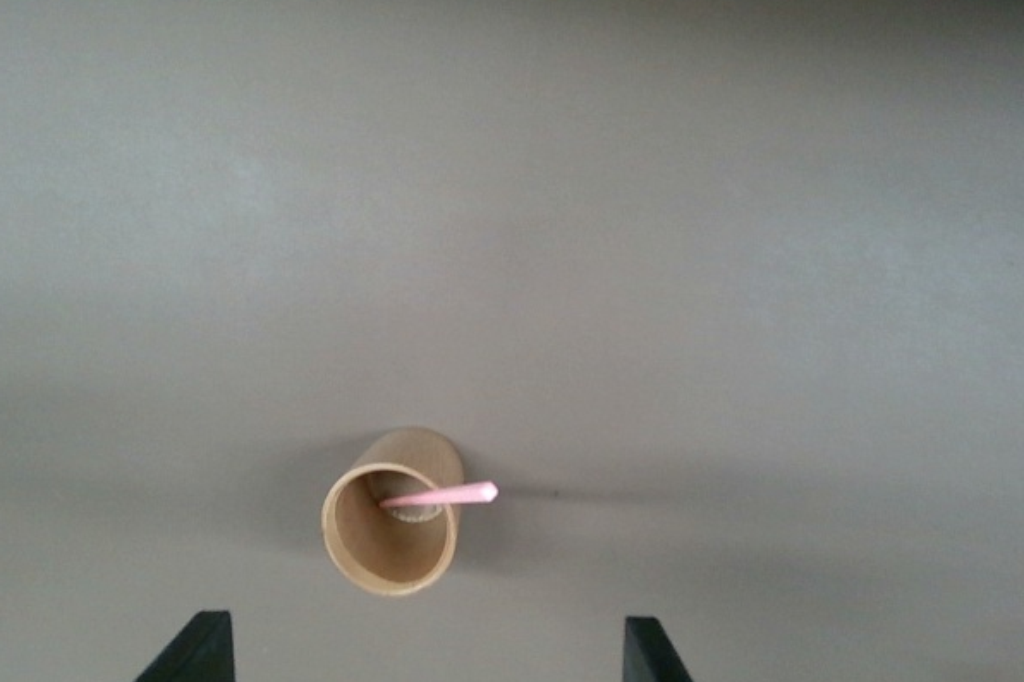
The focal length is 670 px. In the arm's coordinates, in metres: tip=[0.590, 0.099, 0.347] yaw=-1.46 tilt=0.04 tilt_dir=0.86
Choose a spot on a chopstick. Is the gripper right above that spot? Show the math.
Chopstick: pixel (442, 495)
Going straight down, the gripper lands at: (471, 426)
Error right in the image ≈ -0.013 m
Error up in the image ≈ -0.017 m
Image right, in the arm's axes = (cos(yaw), sin(yaw)) = (cos(-1.46), sin(-1.46)) = (0.111, -0.994)
Image up, in the arm's axes = (-sin(yaw), cos(yaw)) = (0.994, 0.111)
Move = error right · image right + error up · image up = -0.013 · (0.111, -0.994) + (-0.017) · (0.994, 0.111) = (-0.018, 0.011) m
Goal = tip + move = (0.590, 0.099) + (-0.018, 0.011) = (0.572, 0.110) m
Length of the move = √((-0.018)² + 0.011²) = 0.021 m
Lined up (within 0.02 m)? 0.021 ≥ 0.02, so no
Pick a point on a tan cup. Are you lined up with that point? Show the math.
Tan cup: pixel (390, 535)
Going straight down, the gripper lands at: (471, 426)
Error right in the image ≈ -0.058 m
Error up in the image ≈ -0.072 m
Image right, in the arm's axes = (cos(yaw), sin(yaw)) = (cos(-1.46), sin(-1.46)) = (0.111, -0.994)
Image up, in the arm's axes = (-sin(yaw), cos(yaw)) = (0.994, 0.111)
Move = error right · image right + error up · image up = -0.058 · (0.111, -0.994) + (-0.072) · (0.994, 0.111) = (-0.078, 0.050) m
Goal = tip + move = (0.590, 0.099) + (-0.078, 0.050) = (0.512, 0.149) m
Length of the move = √((-0.078)² + 0.050²) = 0.093 m
Lined up (within 0.02 m)? 0.093 ≥ 0.02, so no
